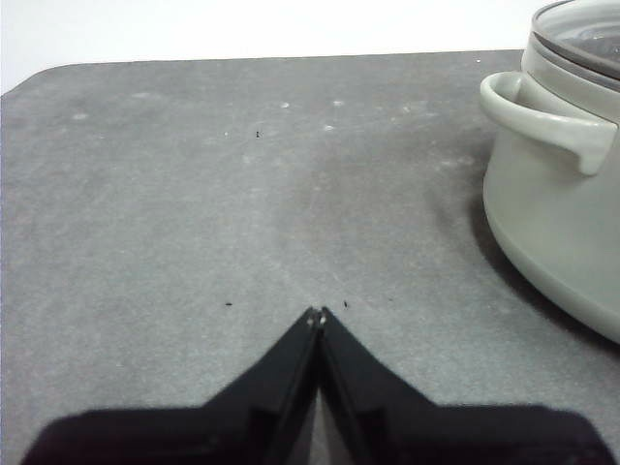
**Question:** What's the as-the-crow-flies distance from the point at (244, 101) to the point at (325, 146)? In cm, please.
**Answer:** 16.1 centimetres

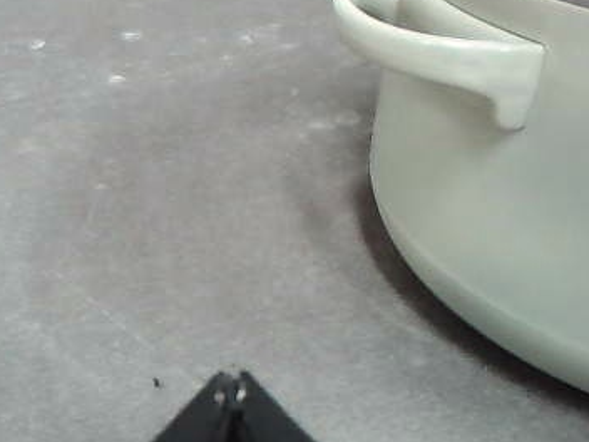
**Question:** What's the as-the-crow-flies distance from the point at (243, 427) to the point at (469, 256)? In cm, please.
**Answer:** 15.9 centimetres

